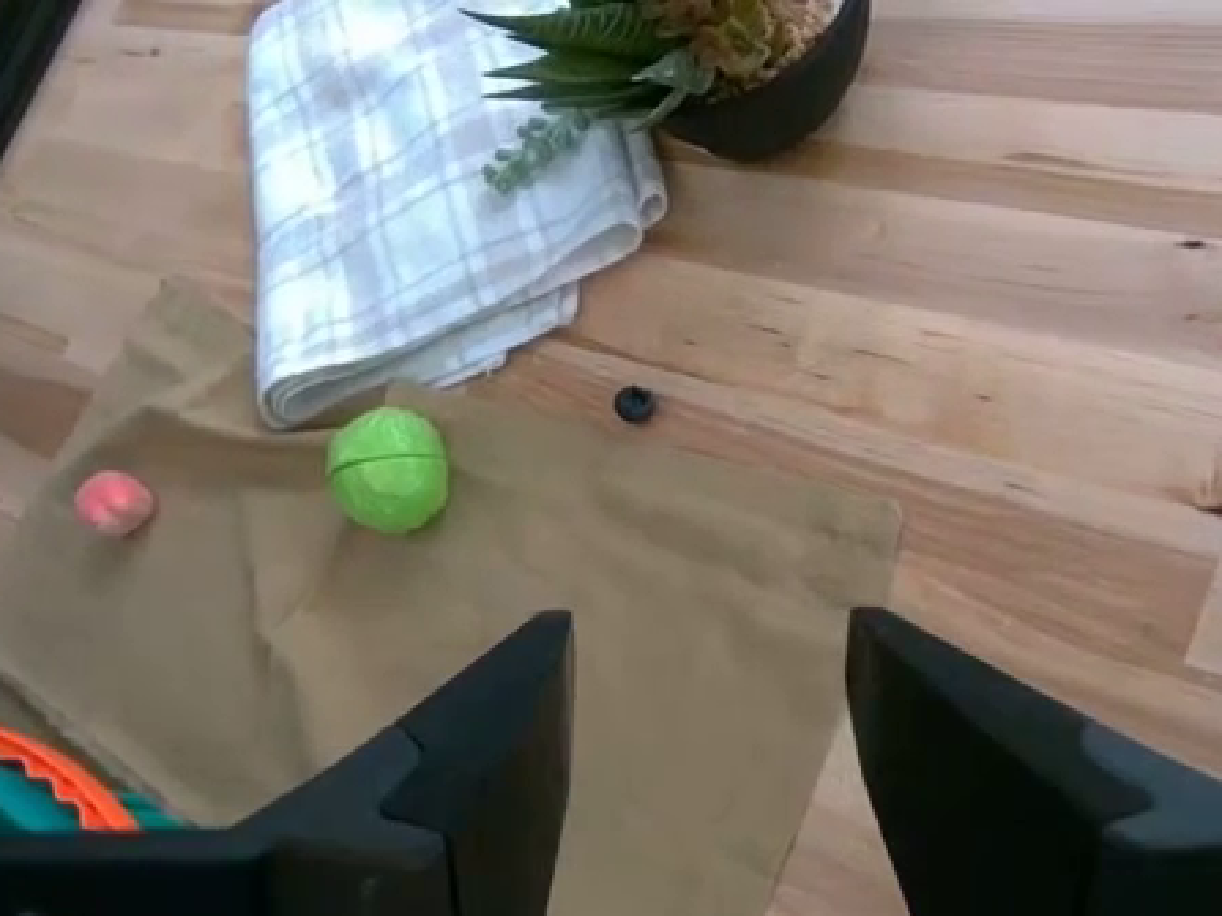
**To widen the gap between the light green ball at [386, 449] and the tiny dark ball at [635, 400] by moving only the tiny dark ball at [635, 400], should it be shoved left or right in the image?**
right

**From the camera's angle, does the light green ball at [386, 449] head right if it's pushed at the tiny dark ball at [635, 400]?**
yes

